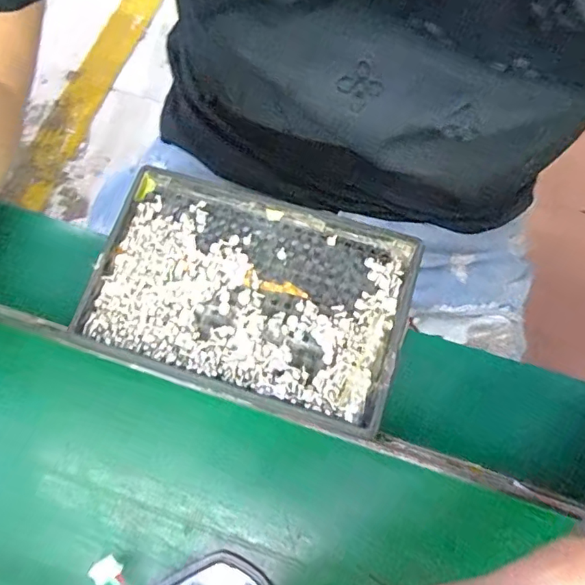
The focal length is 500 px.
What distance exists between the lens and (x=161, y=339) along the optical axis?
0.714ft

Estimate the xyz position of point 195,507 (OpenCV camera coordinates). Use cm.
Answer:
(-4.1, 9.0, 21.0)

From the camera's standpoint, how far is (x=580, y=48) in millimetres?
207

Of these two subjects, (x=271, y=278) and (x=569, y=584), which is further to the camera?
(x=271, y=278)

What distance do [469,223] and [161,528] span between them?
29.3 centimetres

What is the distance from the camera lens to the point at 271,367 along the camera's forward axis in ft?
0.70

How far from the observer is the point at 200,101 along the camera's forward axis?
38.5cm

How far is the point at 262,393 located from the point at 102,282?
8.8cm

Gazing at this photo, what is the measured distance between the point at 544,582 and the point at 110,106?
4.370 ft

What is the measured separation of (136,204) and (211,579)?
6.50 inches

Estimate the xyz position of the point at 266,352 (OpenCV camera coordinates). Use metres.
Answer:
(-0.011, 0.026, 0.217)

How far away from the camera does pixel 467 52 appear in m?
0.24

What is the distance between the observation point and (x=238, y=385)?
211mm

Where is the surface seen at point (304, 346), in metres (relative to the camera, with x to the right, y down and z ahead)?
(0.005, 0.024, 0.220)

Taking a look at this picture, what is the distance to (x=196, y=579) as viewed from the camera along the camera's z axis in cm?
19.9

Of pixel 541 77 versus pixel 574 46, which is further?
pixel 541 77

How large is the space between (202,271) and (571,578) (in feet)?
0.56

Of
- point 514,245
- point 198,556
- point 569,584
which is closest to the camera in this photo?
point 569,584

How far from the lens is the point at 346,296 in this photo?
226 mm

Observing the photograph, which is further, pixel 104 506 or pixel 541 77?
pixel 541 77

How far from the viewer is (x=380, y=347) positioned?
0.22 m

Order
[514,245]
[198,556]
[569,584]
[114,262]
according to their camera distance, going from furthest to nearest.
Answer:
[514,245], [114,262], [198,556], [569,584]

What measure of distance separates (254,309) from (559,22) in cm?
16.6
